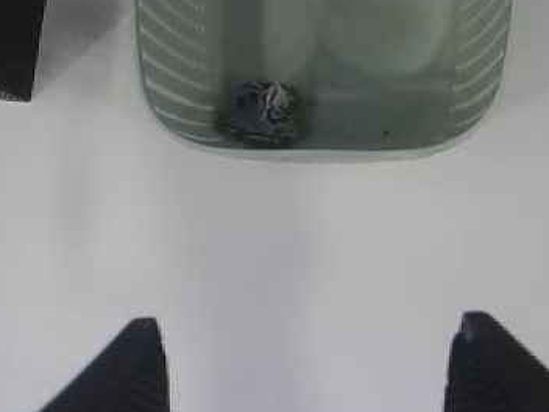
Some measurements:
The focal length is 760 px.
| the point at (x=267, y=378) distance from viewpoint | 385 millimeters. |
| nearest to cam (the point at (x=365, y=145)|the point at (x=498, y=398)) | The point at (x=498, y=398). |
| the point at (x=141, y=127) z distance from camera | 407 millimeters. |
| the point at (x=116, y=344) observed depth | 109 millimeters. |
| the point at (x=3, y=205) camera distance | 413 millimeters. |
